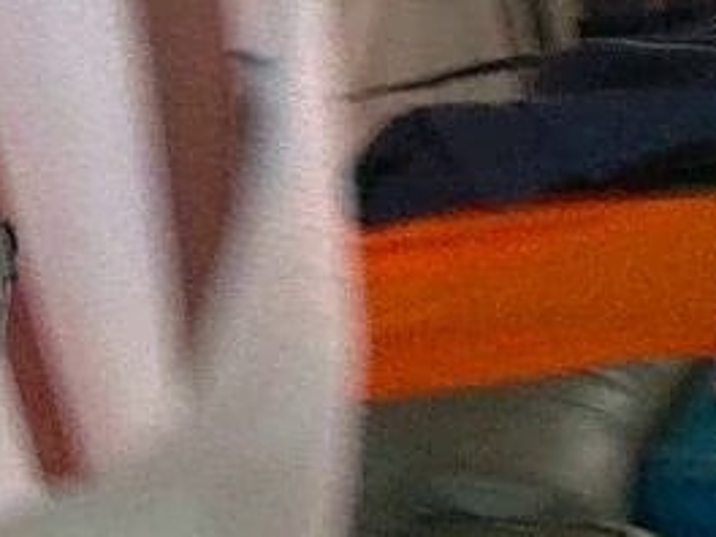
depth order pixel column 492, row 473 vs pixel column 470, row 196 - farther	pixel column 492, row 473
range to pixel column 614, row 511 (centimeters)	95.1
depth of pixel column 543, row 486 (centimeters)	95.1
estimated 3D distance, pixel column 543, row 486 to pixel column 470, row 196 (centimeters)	28.1
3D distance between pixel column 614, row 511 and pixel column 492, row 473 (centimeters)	10.4
